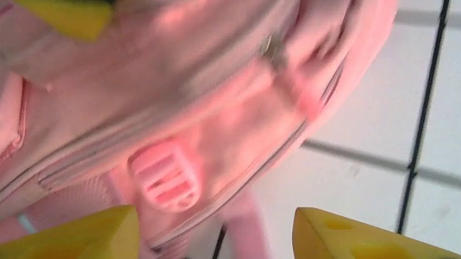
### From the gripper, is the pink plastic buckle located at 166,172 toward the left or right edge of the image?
Left.

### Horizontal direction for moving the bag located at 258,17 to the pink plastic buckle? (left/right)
Left.

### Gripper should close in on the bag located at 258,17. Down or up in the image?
Up.

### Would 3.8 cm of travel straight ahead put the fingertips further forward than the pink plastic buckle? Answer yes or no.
No.

